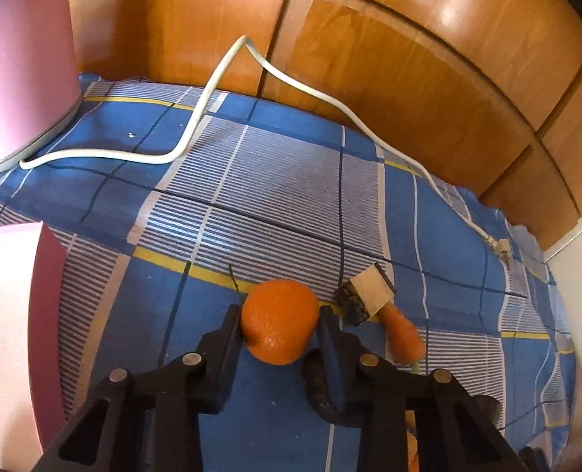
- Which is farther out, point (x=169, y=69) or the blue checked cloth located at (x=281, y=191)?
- Point (x=169, y=69).
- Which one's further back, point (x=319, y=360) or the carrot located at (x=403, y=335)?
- The carrot located at (x=403, y=335).
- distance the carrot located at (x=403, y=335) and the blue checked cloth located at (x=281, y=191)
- 13.1 centimeters.
